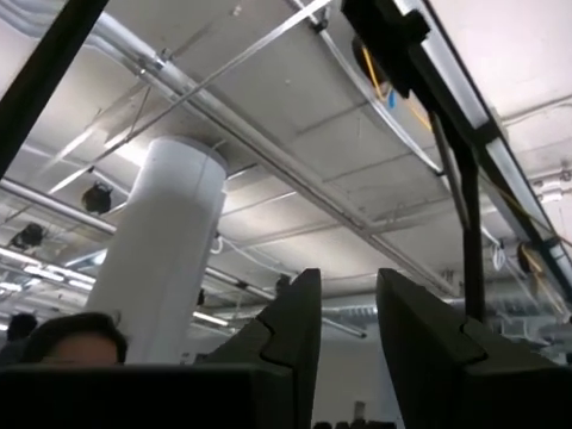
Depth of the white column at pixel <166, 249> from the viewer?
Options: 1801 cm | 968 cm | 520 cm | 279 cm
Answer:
279 cm
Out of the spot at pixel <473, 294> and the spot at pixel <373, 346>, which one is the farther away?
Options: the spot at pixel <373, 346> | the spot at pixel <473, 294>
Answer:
the spot at pixel <373, 346>
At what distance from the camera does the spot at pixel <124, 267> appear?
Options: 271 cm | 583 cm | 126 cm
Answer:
271 cm
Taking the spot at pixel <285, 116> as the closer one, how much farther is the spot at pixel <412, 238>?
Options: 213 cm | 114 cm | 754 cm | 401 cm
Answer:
114 cm
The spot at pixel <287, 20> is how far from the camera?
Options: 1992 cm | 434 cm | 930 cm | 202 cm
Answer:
202 cm
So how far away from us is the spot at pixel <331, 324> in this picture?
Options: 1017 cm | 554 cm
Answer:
554 cm
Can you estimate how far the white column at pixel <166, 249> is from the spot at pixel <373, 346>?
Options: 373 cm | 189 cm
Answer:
373 cm
